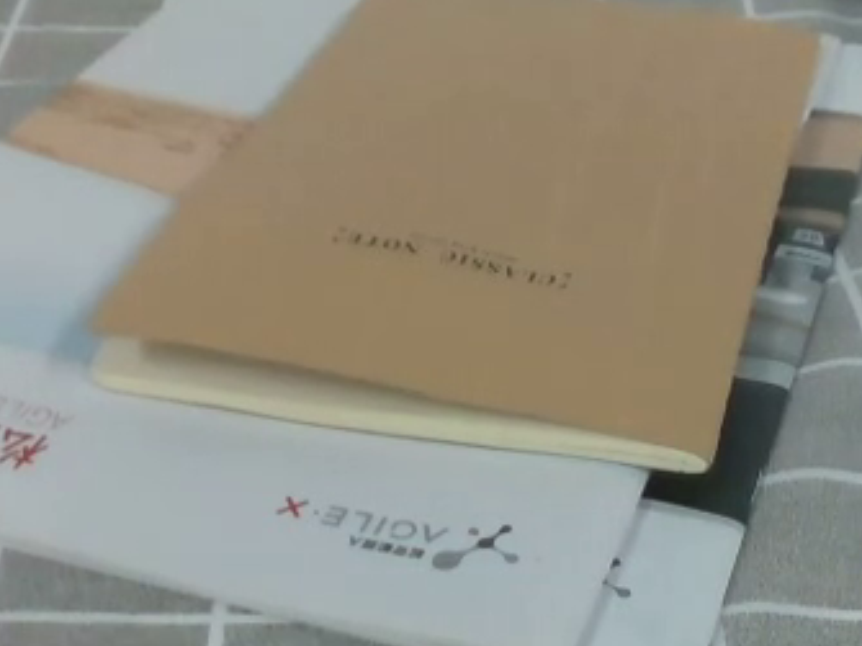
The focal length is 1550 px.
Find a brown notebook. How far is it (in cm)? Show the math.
Pixel: (497, 209)
Edges: (238, 143), (760, 262)
Apparent span = sqrt((760 - 238)^2 + (262 - 143)^2) = 535 px
Physical span ≈ 14.1 cm
Distance from the camera = focal length * physical span / apparent span = 1550 * 14.1 / 535 = 40.9 cm
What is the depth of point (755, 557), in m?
0.312
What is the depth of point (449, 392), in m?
0.332
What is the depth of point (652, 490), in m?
0.324
